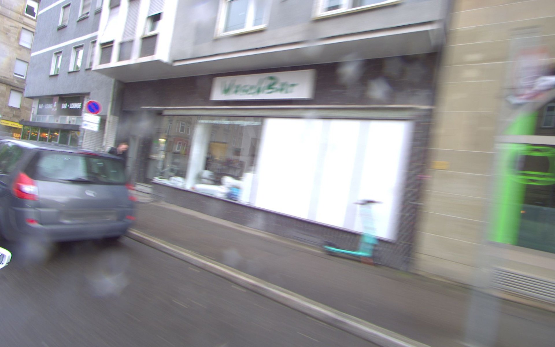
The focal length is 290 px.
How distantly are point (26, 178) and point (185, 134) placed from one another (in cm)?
927

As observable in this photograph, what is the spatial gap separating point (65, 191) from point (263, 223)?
438 cm

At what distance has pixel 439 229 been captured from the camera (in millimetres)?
5228

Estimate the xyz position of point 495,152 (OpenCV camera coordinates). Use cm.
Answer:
(371, -48, 487)

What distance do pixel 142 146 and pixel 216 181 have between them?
321 cm

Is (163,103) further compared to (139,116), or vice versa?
(139,116)

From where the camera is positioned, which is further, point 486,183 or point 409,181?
point 409,181

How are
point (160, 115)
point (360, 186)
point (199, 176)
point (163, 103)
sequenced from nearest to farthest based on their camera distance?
point (360, 186), point (199, 176), point (163, 103), point (160, 115)

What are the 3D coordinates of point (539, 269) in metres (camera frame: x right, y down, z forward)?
(4.05, 1.32, 4.43)

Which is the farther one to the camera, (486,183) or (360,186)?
(360,186)

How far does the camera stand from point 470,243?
496 cm

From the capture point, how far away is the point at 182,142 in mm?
12379

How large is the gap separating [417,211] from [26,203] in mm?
6253

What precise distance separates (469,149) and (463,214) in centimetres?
112

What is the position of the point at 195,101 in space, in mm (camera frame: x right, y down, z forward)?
(-2817, -2607, 9688)

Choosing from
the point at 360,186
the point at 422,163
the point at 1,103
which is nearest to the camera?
the point at 422,163

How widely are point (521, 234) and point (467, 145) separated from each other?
1621 mm

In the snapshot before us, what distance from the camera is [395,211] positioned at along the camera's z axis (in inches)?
224

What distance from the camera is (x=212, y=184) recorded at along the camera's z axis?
9843 mm

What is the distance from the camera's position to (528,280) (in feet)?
14.8

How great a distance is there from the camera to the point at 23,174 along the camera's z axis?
3754mm

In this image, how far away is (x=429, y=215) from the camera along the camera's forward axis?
5.34m

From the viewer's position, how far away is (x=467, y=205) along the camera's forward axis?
5.02 metres
